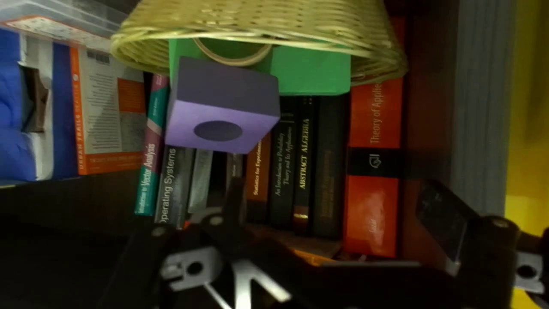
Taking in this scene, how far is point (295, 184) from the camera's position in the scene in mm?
375

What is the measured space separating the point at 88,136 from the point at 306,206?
282 millimetres

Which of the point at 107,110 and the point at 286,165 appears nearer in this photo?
the point at 286,165

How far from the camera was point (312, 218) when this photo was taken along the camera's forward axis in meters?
0.37

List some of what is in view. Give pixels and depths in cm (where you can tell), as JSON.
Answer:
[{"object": "wicker basket", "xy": [257, 17], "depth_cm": 18.6}, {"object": "purple block", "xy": [223, 103], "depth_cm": 21.7}, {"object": "green block", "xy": [313, 71], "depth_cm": 26.6}, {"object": "tan ring", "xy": [233, 61]}]

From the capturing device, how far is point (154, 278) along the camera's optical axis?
0.281 ft

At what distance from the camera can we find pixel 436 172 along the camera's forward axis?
19.6 cm

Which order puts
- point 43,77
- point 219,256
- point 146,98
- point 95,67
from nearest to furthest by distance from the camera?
point 219,256 < point 43,77 < point 95,67 < point 146,98

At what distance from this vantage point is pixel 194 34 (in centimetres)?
18.4

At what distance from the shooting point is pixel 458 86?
0.16m

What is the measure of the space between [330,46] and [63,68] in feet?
1.14

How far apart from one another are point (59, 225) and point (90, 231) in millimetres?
82

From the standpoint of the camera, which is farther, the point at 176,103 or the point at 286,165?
the point at 286,165

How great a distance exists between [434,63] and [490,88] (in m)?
0.06

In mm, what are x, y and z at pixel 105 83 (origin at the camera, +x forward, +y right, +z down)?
(416, -223, -94)

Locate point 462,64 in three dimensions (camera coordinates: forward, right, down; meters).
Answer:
(0.163, 0.097, -0.046)

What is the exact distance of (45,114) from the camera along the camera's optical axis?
0.36 meters

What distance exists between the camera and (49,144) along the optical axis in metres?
0.37
